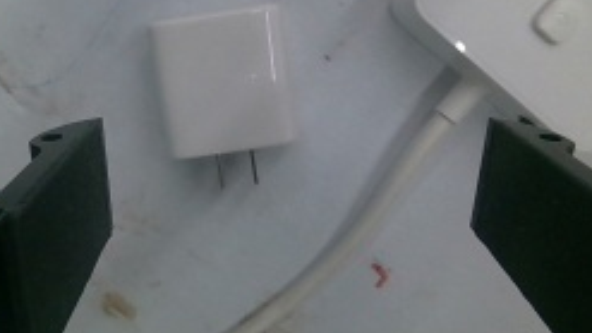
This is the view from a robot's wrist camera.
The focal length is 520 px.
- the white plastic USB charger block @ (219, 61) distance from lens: 7 inches
